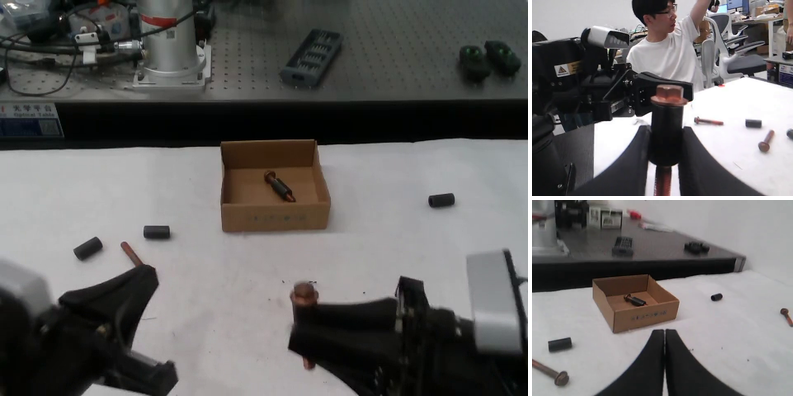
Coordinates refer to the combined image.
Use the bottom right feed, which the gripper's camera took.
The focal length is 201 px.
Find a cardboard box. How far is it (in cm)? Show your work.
Pixel: (646, 318)
Opposite edges: (597, 306), (678, 299)
Size in the image = sqrt((678 - 597)^2 + (306 - 299)^2) = 81 px
Real size ≈ 17.8 cm
Distance = focal length * real size / size in the image = 201 * 17.8 / 81 = 44.2 cm
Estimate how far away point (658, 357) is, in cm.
8.5
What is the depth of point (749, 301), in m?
0.606
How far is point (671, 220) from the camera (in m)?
1.340
